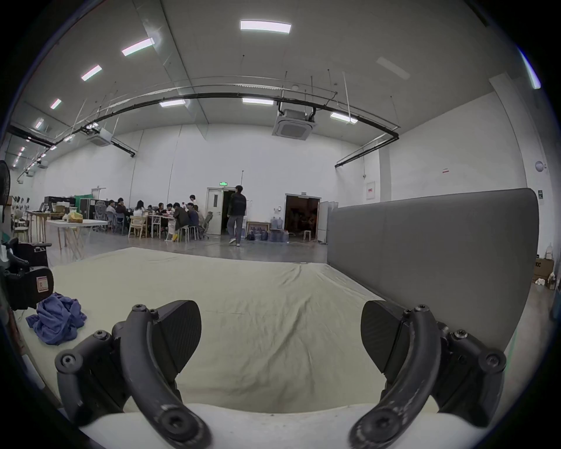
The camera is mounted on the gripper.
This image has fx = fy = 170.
**Farther one, the spot at pixel (350, 175) or the spot at pixel (233, 342)? Tell me briefly.**
The spot at pixel (350, 175) is farther.

**Who's closer to the camera, the spot at pixel (236, 172) or the spot at pixel (146, 214)? Tell me briefly.**
The spot at pixel (146, 214) sits closer.

**what depth is the spot at pixel (325, 188) at
Tell me briefly.**
Somewhere near 771 cm.

**Say the depth of the spot at pixel (292, 152). Tell me briefly.**
736 cm or so.

**What's the depth of the spot at pixel (255, 124) in this frame? Tell me briefly.**
The camera is 696 cm from the spot at pixel (255, 124).

